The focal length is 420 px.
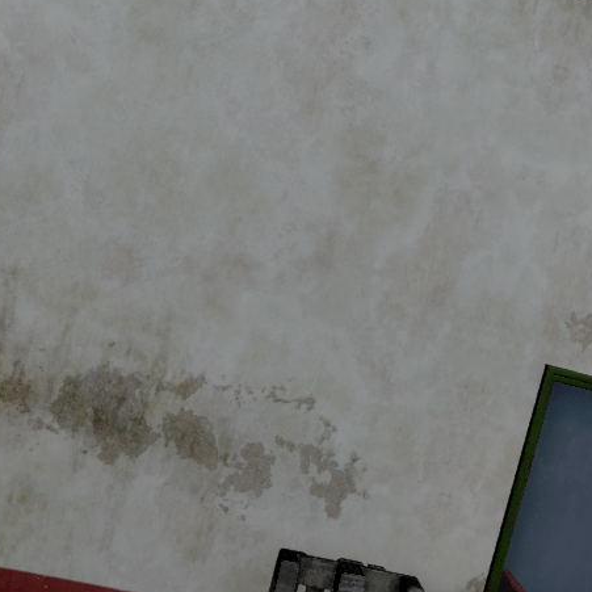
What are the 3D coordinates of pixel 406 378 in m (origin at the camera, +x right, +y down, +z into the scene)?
(0.62, 0.46, 2.34)

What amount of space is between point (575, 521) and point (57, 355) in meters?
3.13

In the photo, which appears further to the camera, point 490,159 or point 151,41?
point 490,159

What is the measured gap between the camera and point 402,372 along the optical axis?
92.2 inches

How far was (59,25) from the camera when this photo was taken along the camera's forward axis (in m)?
2.15

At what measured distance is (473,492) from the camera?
2.40 m

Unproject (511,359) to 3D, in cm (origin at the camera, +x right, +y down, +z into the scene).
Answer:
(123, 36, 238)

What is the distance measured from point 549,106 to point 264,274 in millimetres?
1860

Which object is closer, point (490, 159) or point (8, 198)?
point (8, 198)

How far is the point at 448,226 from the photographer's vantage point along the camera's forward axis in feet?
7.65

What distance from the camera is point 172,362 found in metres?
2.25

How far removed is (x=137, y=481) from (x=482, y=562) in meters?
2.02

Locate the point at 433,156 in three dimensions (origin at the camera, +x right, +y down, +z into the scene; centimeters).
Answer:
(76, -77, 231)

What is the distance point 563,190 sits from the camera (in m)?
2.37

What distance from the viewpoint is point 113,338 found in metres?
2.22

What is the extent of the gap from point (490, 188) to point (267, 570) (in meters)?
2.46

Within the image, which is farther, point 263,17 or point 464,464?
point 464,464

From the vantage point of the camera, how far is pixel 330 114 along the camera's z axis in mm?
2264

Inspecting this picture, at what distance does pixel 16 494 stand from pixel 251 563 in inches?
51.1

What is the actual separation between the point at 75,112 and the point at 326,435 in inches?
84.7

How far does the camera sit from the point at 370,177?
7.51 feet
